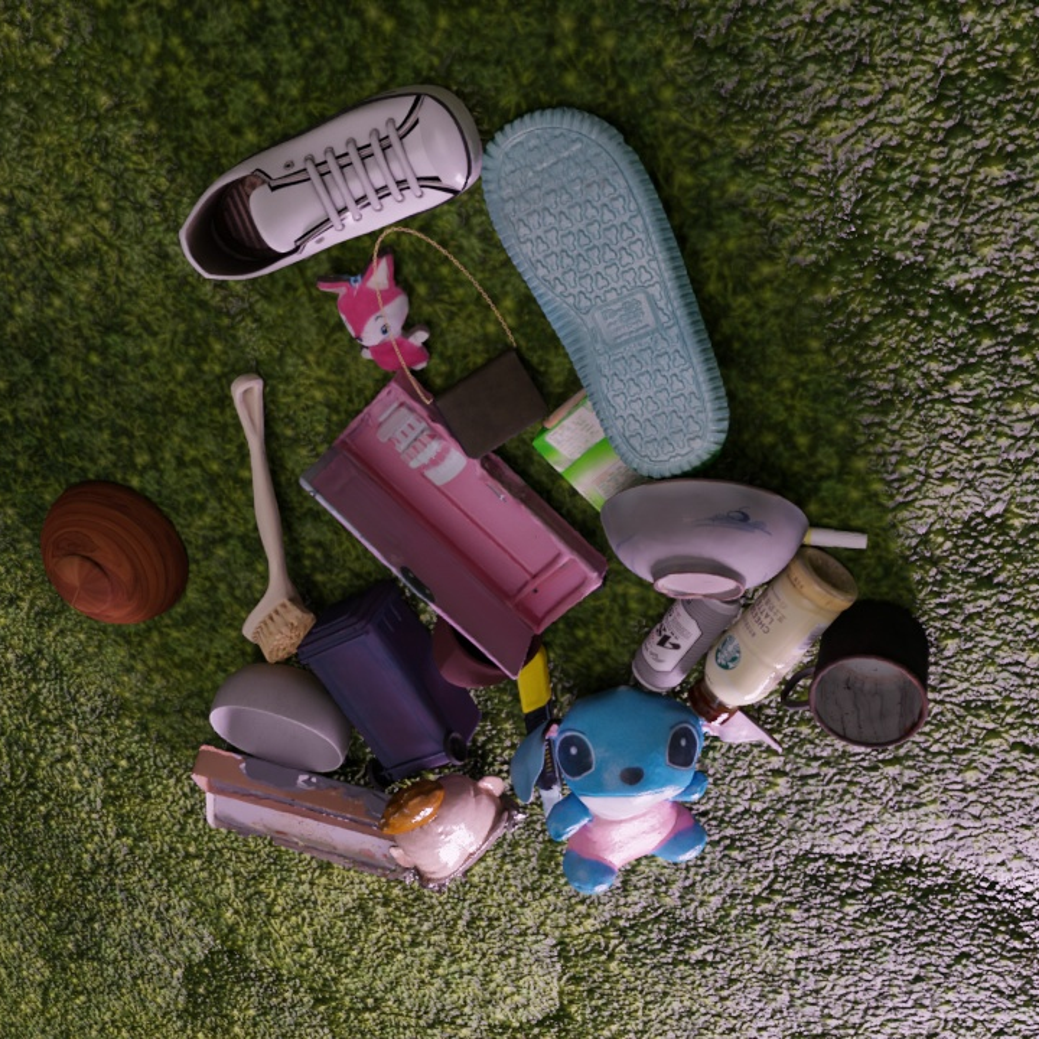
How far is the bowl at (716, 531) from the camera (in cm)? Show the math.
Opposite edges: (599, 517), (809, 527)
Actual size ≈ 15.3 cm
Apparent size = √((809 − 599)² + (527 − 517)²) = 210 px
Focal length ≈ 1320 px
Depth = focal length × actual size ÷ apparent size = 1320 × 15.3 ÷ 210 = 96.2 cm
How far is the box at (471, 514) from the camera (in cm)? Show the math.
Opposite edges: (381, 389), (596, 590)
Actual size ≈ 22.9 cm
Apparent size = √((596 − 381)² + (590 − 389)²) = 294 px
Depth = focal length × actual size ÷ apparent size = 1320 × 22.9 ÷ 294 = 102.8 cm
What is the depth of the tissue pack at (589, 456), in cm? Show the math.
Opposite edges: (555, 410), (613, 496)
Actual size ≈ 7.9 cm
Apparent size = √((613 − 555)² + (496 − 410)²) = 104 px
Depth = focal length × actual size ÷ apparent size = 1320 × 7.9 ÷ 104 = 100.3 cm
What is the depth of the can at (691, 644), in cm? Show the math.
Opposite edges: (716, 600), (643, 687)
Actual size ≈ 9.1 cm
Apparent size = √((716 − 643)² + (687 − 600)²) = 114 px
Depth = focal length × actual size ÷ apparent size = 1320 × 9.1 ÷ 114 = 105.4 cm
